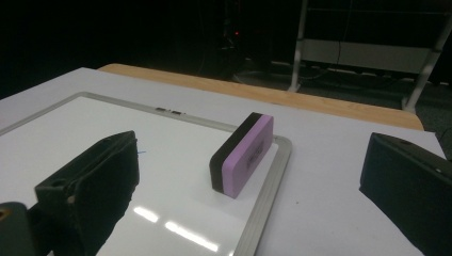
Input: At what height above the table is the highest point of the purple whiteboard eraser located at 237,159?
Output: Roughly 2.3 inches.
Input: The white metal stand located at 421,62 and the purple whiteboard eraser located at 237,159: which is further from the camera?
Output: The white metal stand.
